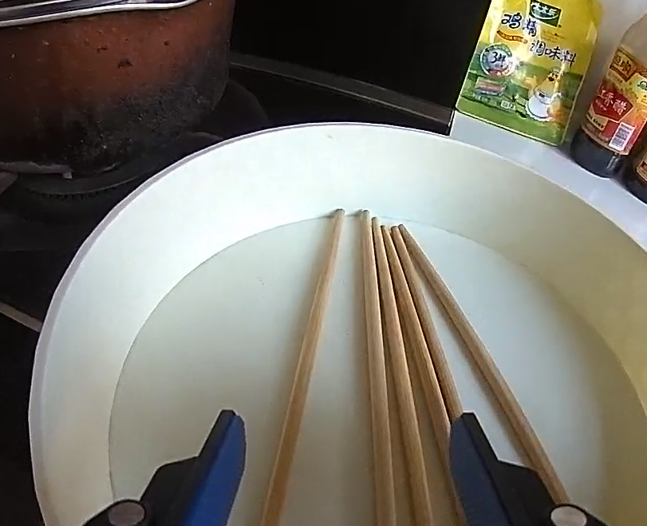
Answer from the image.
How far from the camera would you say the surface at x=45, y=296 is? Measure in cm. About 22.6 cm.
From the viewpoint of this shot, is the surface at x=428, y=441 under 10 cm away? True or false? False.
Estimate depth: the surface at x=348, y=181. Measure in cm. About 27.0 cm.
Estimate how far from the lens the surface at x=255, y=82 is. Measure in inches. About 18.4 in.
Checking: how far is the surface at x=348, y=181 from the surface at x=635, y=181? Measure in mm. About 374 mm.
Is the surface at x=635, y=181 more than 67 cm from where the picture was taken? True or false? False.
